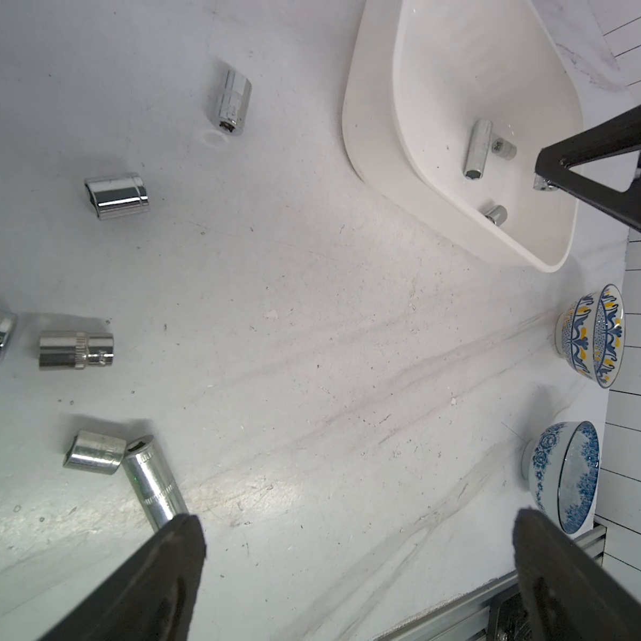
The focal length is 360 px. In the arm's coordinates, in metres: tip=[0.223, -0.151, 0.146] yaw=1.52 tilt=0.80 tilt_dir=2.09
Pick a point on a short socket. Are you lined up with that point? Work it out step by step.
Short socket: pixel (68, 350)
Spot straight below the gripper: (182, 406)
Offset right in the image: about -0.049 m
Offset up in the image: about 0.035 m
Image right, in the arm's axes = (cos(yaw), sin(yaw)) = (cos(1.52), sin(1.52)) = (0.051, 0.999)
Image up, in the arm's axes = (-sin(yaw), cos(yaw)) = (-0.999, 0.051)
Move = offset right * image right + offset up * image up = -0.049 * (0.051, 0.999) + 0.035 * (-0.999, 0.051) = (-0.037, -0.047) m
Goal = tip + move = (0.223, -0.151) + (-0.037, -0.047) = (0.186, -0.198) m
Length of the move = sqrt((-0.037)^2 + (-0.047)^2) = 0.060 m
Lined up (within 0.02 m)? 0.060 >= 0.02, so no
